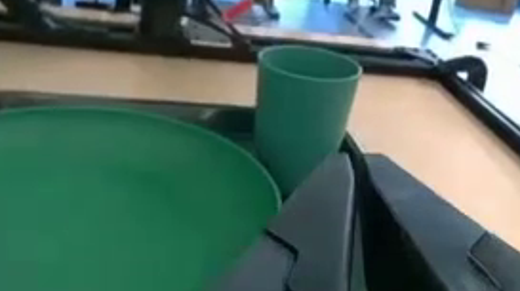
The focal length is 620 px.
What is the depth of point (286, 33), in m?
0.886
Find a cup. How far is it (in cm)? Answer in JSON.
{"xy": [301, 145], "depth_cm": 44.1}
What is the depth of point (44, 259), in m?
0.338
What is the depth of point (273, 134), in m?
0.447
